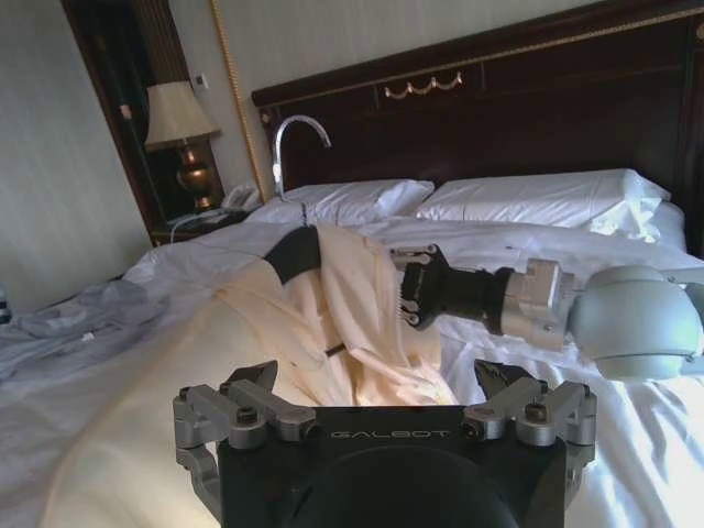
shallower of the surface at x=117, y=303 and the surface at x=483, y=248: The surface at x=483, y=248
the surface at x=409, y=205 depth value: 1.82 m
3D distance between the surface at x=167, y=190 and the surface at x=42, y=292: 1.19 m
